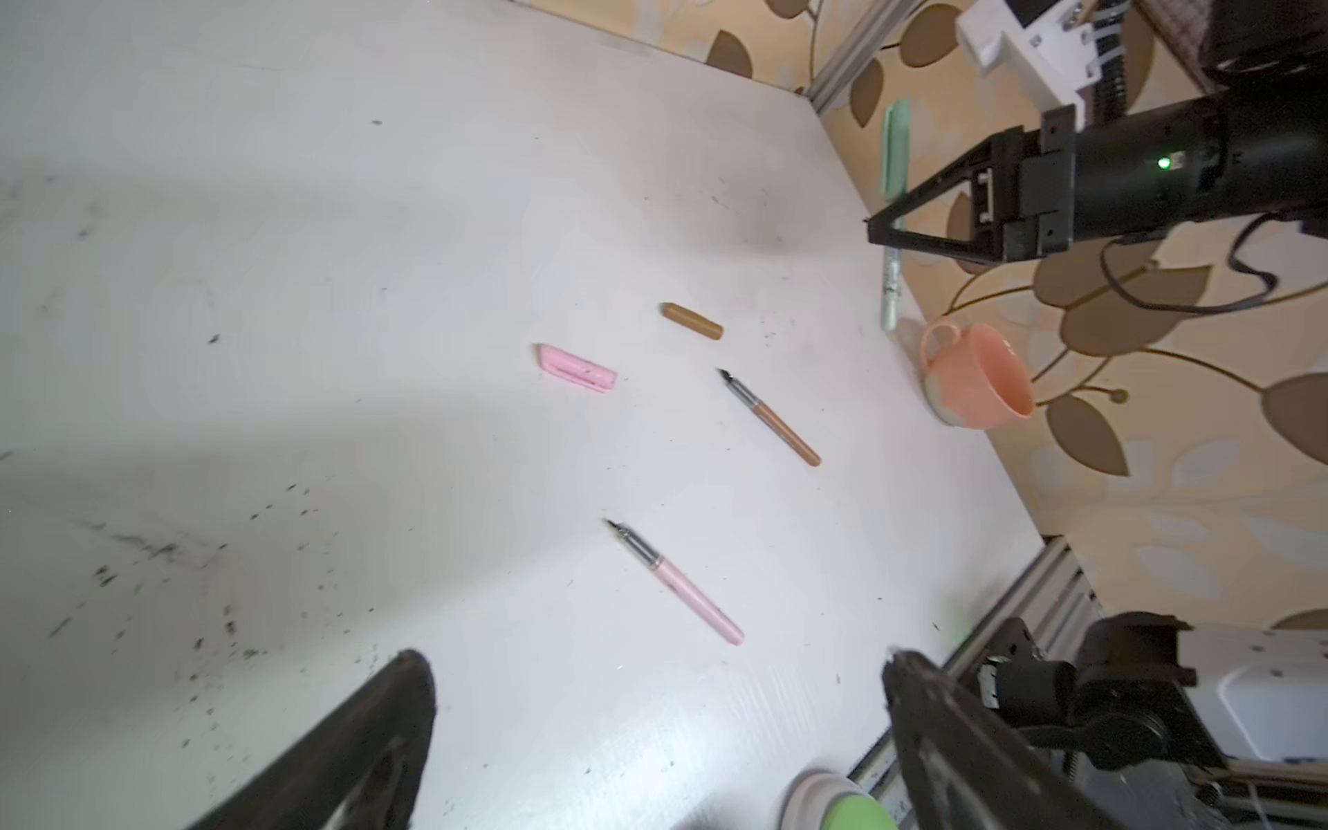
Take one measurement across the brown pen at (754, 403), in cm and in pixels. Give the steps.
Physical size ≈ 12.3 cm
Edges: (719, 369), (817, 465)
Size in pixels = √((817 - 719)² + (465 - 369)²) = 137 px
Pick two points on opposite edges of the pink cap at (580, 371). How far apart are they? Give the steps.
Physical size ≈ 5.7 cm
Edges: (538, 354), (614, 385)
Size in pixels = √((614 - 538)² + (385 - 354)²) = 82 px
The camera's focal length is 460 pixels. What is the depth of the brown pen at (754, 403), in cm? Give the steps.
Depth = focal length · physical size / size in pixels = 460 · 12.3 / 137 = 41.3 cm
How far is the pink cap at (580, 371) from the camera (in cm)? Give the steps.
Depth = focal length · physical size / size in pixels = 460 · 5.7 / 82 = 32.0 cm
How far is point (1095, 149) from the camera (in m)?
0.237
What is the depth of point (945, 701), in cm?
7.8
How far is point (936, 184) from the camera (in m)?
0.278
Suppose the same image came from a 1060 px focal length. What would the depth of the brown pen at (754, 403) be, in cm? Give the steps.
Depth = focal length · physical size / size in pixels = 1060 · 12.3 / 137 = 95.2 cm
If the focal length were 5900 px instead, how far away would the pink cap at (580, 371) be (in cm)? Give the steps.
Depth = focal length · physical size / size in pixels = 5900 · 5.7 / 82 = 410.1 cm
